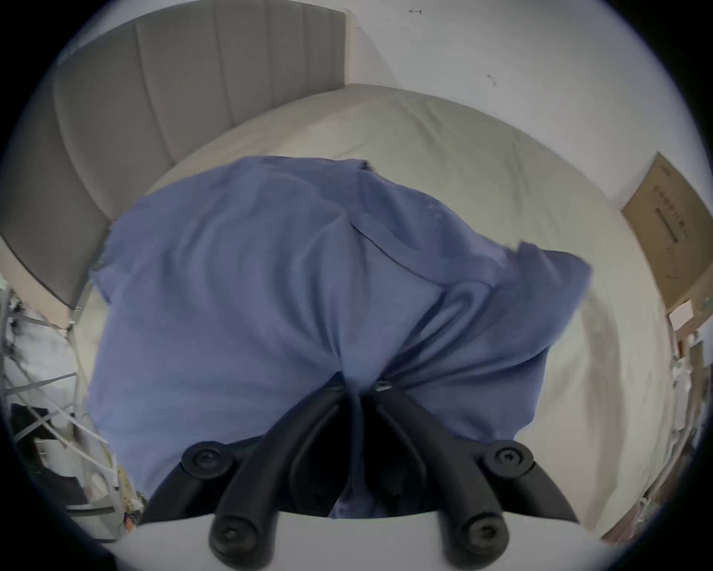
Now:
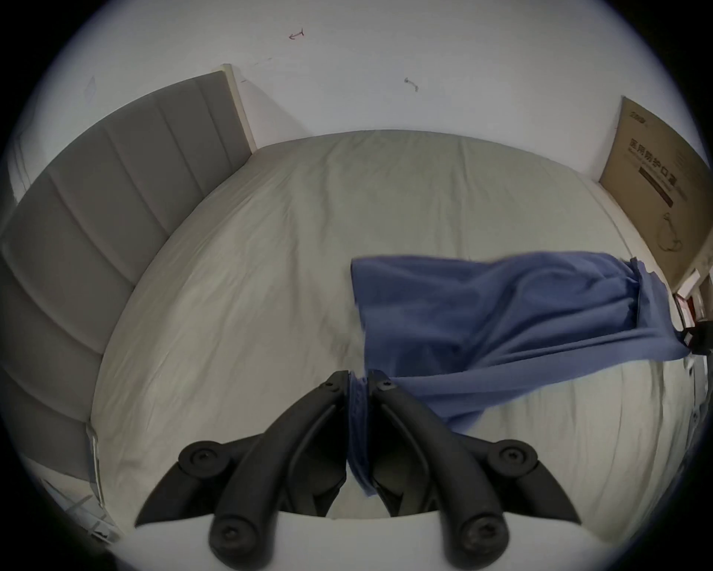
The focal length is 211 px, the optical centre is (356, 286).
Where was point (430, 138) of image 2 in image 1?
[497, 121]
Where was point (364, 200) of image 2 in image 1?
[460, 127]
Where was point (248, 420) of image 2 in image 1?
[405, 173]
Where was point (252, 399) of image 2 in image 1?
[407, 165]
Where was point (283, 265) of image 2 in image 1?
[415, 129]
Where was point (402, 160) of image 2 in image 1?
[480, 122]
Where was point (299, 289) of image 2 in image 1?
[431, 139]
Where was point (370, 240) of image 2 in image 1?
[470, 141]
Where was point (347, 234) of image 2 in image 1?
[454, 133]
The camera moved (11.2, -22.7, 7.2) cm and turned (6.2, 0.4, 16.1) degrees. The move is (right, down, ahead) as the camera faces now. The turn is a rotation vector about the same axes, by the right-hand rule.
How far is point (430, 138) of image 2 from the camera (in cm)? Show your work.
Match in image 1: (497, 121)
Lens distortion: too large to triangulate
Depth by eye ≈ 49.0 cm
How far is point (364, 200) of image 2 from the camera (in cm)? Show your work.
Match in image 1: (460, 127)
Lens distortion: too large to triangulate
Depth by eye ≈ 30.7 cm
